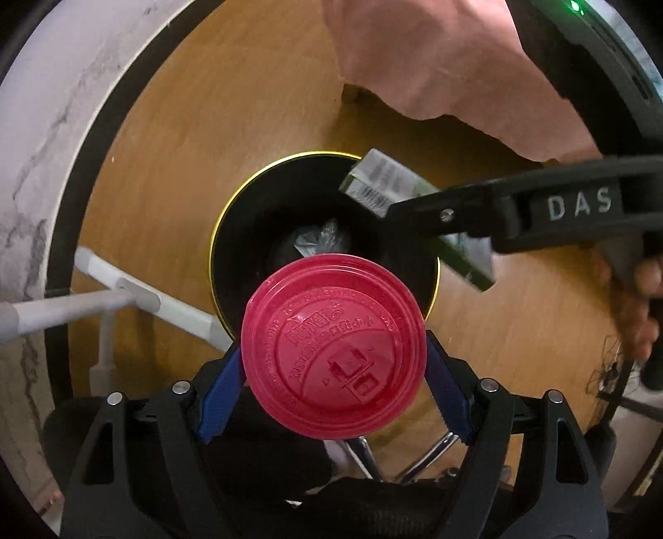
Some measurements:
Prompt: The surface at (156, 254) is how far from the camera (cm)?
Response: 45.5

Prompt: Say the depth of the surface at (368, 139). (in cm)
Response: 47.9

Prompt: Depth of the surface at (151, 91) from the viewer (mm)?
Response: 436

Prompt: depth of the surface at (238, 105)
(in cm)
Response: 46.4

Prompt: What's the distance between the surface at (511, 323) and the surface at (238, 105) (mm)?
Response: 852

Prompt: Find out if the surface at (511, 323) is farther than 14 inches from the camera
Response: yes

